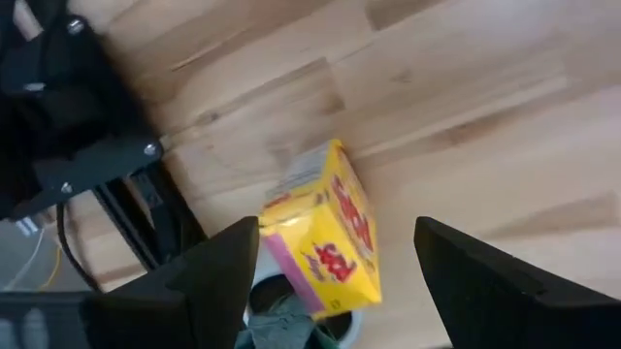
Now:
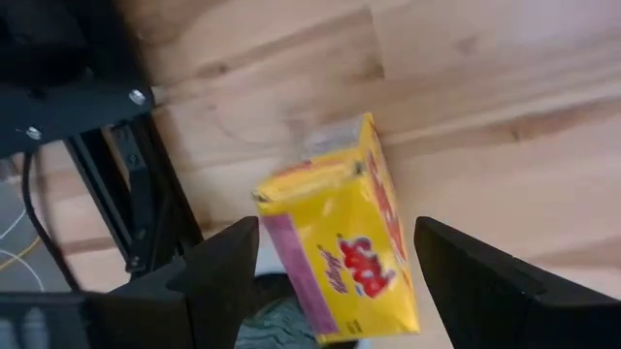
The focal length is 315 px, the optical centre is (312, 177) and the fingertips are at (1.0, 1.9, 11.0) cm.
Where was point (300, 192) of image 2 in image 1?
[284, 218]
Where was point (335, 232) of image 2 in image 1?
[311, 241]
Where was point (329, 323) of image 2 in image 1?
[317, 304]
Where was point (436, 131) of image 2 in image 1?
[392, 144]
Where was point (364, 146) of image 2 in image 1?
[329, 172]
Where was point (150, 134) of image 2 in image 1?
[163, 174]
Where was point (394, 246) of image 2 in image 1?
[361, 244]
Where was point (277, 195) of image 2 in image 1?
[269, 221]
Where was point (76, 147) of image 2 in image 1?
[102, 193]
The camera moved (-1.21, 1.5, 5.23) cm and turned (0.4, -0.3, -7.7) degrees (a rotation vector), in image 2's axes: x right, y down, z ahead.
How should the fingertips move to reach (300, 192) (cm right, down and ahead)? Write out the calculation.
Match in image 1: (284, 218)
Lens distortion: small
Without the rotation = (284, 218) rotated by (-0.4, 0.3, 7.7) degrees = (280, 216)
Parallax in y = 216 - 192 = 24 px
Pixels from centre = 216 - 177 = 39 px
Depth = (focal length * move down - pixels from centre * move ahead) / parallax = (315 * 1.5 - 39 * 5.23) / 24 = (472.5 - 203.97) / 24 = 268.53 / 24 = 11.2 cm
Right of the camera = (x - centre x) * depth / focal length = (300 - 312) * 11.2 / 315 = -0.4 cm
Down from the camera = (y - centre y) * depth / focal length = (192 - 177) * 11.2 / 315 = 0.5 cm
From the fingertips = (right, down, depth) - fingertips = (-0.4, 0.5, 11.2) - (1.0, 1.9, 11.0) = (-1.4, -1.4, 0.2) cm
Between the fingers? maybe
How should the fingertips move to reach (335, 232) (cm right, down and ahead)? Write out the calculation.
Match in image 1: (311, 241)
Lens distortion: small
Without the rotation = (311, 241) rotated by (-0.4, 0.3, 7.7) degrees = (304, 243)
Parallax in x = 304 - 335 = -31 px
Pixels from centre = 304 - 312 = -8 px
Depth = (focal length * move right - pixels from centre * move ahead) / parallax = (315 * (-1.21) - (-8) * 5.23) / (-31) = (-381.15 - (-41.84)) / (-31) = -339.31 / (-31) = 10.9 cm
Right of the camera = (x - centre x) * depth / focal length = (335 - 312) * 10.9 / 315 = 0.8 cm
Down from the camera = (y - centre y) * depth / focal length = (232 - 177) * 10.9 / 315 = 1.9 cm
From the fingertips = (right, down, depth) - fingertips = (0.8, 1.9, 10.9) - (1.0, 1.9, 11.0) = (-0.2, 0.0, -0.1) cm
Between the fingers? yes
